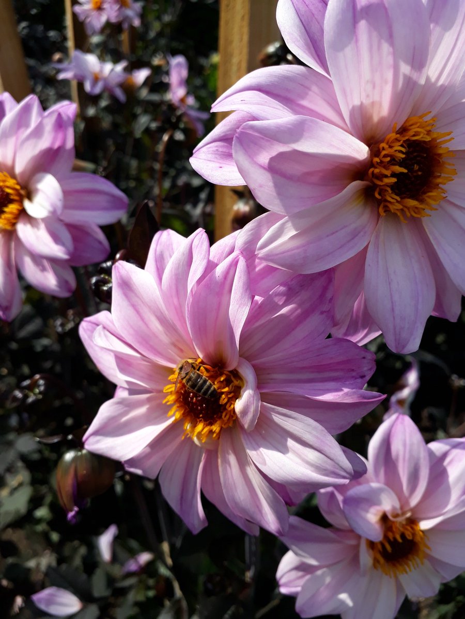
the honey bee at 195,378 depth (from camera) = 185mm
